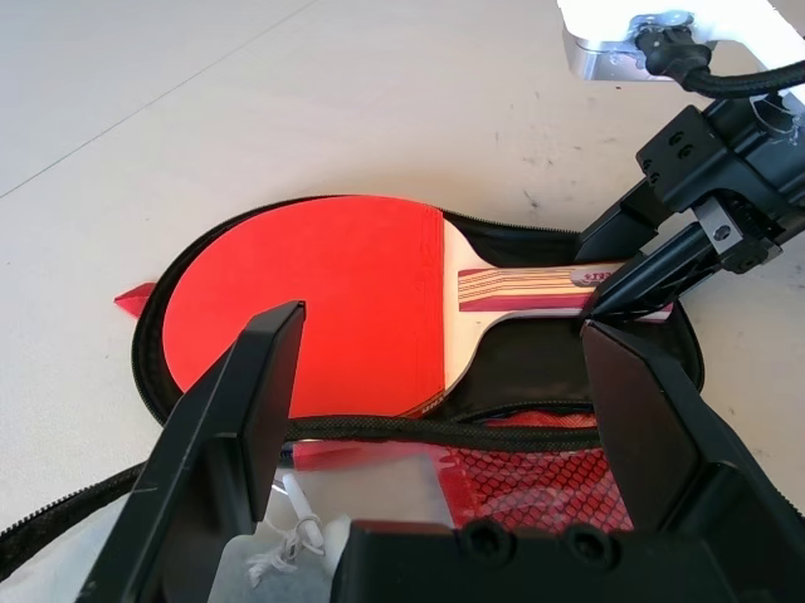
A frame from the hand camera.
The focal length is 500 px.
the ping-pong paddle depth (from camera)	26 centimeters
the striped wooden handle length estimate	7 centimeters
camera range to the striped wooden handle	25 centimeters
